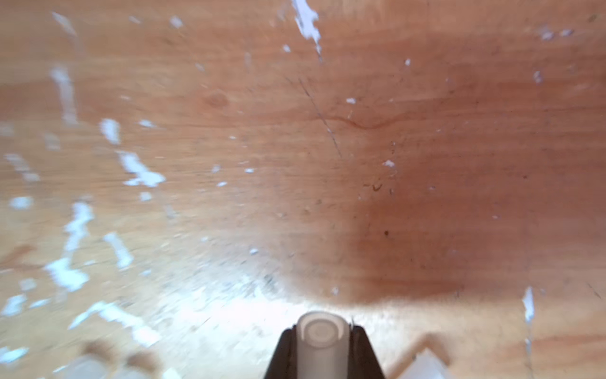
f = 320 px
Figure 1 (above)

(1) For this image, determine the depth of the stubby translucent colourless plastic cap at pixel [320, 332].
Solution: around 9.6 centimetres
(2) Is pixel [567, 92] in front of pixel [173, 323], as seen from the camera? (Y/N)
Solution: Y
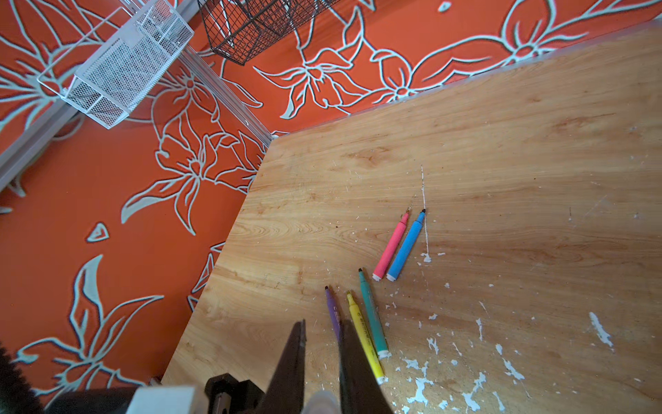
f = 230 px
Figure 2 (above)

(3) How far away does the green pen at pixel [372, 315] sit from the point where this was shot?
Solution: around 34.5 centimetres
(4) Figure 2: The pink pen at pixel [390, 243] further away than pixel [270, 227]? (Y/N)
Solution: N
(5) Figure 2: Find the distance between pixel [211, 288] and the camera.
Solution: around 61.0 centimetres
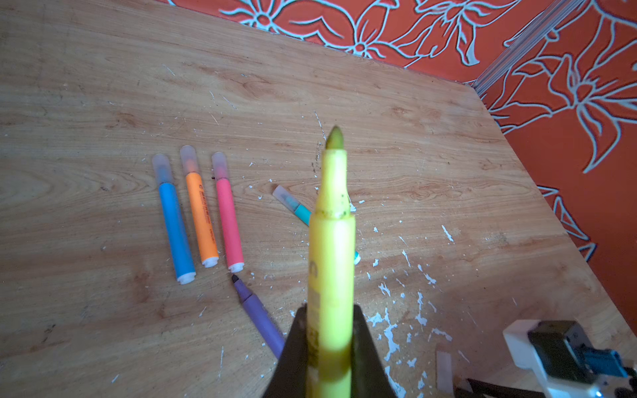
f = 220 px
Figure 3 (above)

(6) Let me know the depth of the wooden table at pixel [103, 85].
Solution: around 27.1 centimetres
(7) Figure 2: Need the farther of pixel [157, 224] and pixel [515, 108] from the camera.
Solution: pixel [157, 224]
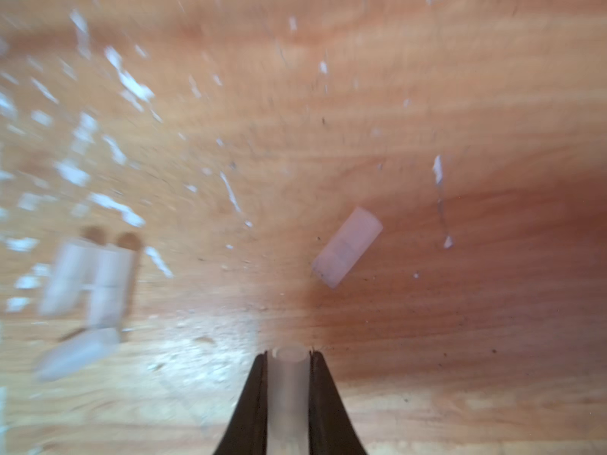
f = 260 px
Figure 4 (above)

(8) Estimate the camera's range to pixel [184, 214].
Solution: around 13.1 centimetres
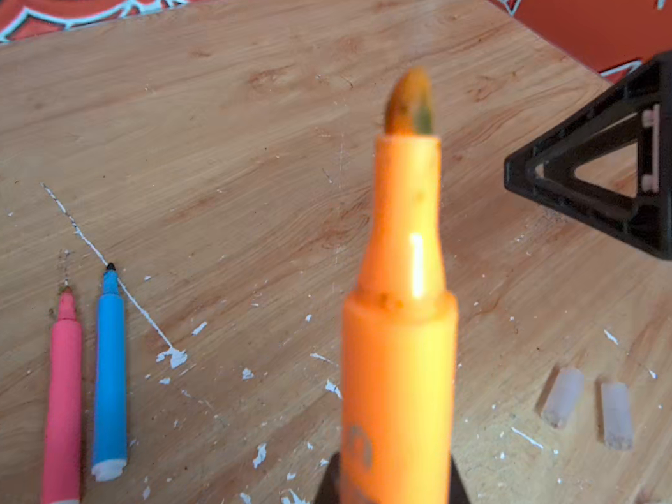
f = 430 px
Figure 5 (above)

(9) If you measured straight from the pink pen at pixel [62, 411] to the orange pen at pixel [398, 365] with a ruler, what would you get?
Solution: around 25.5 centimetres
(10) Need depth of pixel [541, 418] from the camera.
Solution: around 26.5 centimetres
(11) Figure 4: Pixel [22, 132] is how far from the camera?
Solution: around 13.2 centimetres
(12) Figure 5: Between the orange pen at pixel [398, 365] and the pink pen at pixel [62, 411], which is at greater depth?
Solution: the pink pen
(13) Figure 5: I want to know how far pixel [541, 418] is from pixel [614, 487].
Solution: around 5.2 centimetres
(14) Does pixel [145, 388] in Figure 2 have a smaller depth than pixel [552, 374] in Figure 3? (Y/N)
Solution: Y
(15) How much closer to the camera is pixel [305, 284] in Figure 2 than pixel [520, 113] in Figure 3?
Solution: 19.7 centimetres
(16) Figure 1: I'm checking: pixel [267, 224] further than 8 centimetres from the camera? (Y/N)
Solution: Y
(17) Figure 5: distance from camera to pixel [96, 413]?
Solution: around 24.8 centimetres
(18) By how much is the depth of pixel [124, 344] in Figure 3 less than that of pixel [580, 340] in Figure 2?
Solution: 5.4 centimetres
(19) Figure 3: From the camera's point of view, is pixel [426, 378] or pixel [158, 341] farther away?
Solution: pixel [426, 378]
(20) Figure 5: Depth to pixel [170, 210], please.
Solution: around 33.9 centimetres
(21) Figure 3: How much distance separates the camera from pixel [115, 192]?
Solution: around 22.5 centimetres
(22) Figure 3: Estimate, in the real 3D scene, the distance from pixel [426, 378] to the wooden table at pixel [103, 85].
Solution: around 49.8 centimetres
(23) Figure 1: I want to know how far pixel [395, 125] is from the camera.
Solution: around 12.0 centimetres
